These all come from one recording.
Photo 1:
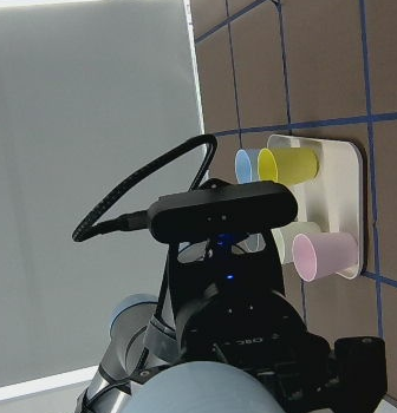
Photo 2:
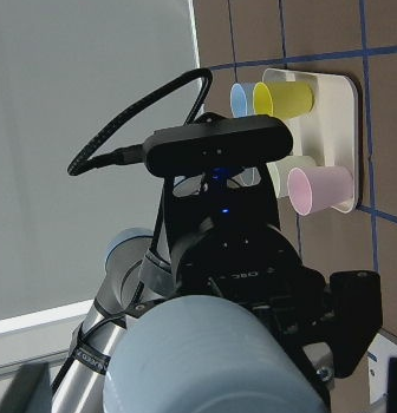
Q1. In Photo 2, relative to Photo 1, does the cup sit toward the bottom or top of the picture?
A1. Top

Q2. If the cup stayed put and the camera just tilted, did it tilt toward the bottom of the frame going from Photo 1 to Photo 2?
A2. Yes

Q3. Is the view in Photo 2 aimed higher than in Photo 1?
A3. No

